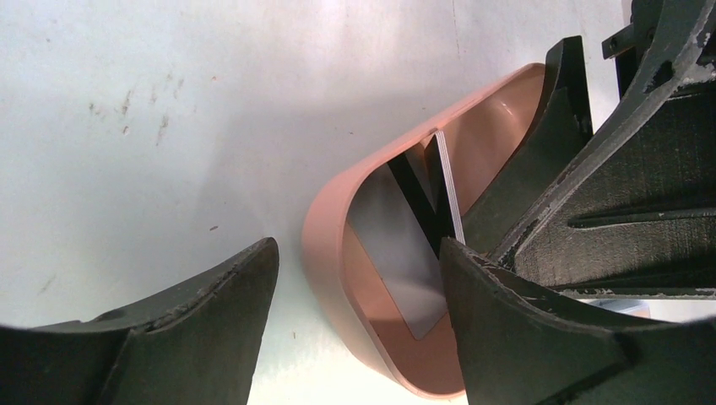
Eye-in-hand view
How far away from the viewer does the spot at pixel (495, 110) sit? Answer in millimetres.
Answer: 231 millimetres
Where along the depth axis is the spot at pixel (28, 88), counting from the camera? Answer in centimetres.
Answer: 11.8 centimetres
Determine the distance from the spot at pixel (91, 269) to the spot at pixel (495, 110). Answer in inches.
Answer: 8.8 inches
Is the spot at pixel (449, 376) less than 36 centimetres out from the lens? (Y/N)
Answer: Y
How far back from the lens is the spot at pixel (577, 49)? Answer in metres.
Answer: 0.180 metres
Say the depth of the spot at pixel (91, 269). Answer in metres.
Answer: 0.121 metres
